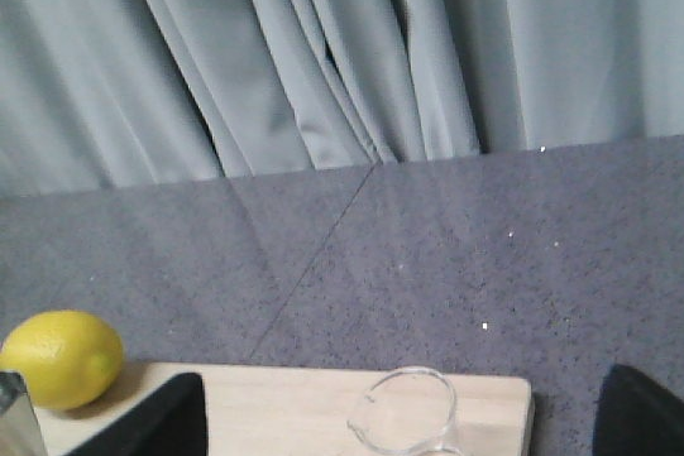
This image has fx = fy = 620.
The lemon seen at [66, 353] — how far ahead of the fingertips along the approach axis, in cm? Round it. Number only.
26

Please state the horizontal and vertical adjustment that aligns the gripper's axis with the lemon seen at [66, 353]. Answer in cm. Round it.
22 to the left, 14 down

